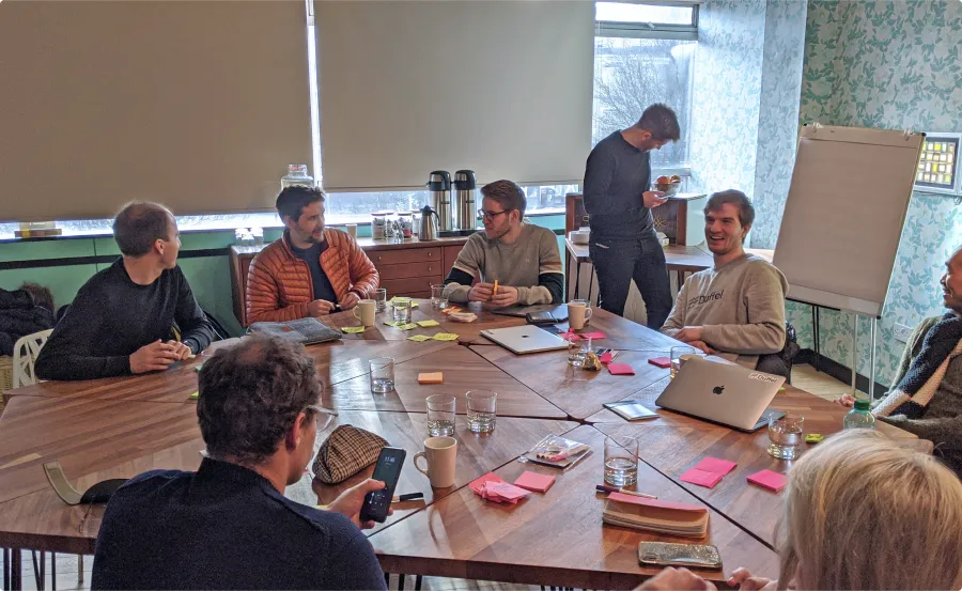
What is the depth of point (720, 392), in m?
1.977
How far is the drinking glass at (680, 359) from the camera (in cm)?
228.3
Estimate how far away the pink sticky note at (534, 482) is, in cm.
161.2
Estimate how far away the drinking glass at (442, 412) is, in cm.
187.5
